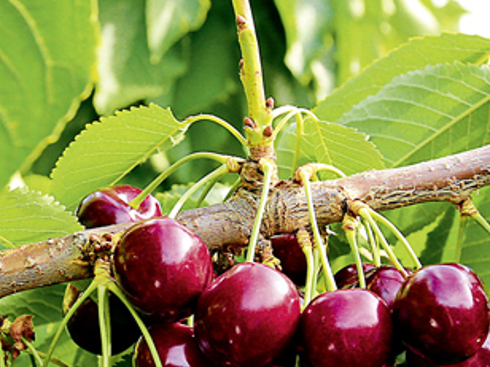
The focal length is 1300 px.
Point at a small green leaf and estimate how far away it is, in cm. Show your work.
Position in the image: (112, 151)
Opposite edges: (51, 188), (171, 115)
Size in pixels = √((171 − 51)² + (188 − 115)²) = 140 px
True size ≈ 4.0 cm
Distance = focal length × true size ÷ size in pixels = 1300 × 4.0 ÷ 140 = 37.1 cm
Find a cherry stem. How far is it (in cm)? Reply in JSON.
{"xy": [150, 347], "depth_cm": 29.3}
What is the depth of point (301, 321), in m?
0.289
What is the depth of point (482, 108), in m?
0.371
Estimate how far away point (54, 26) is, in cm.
21.7
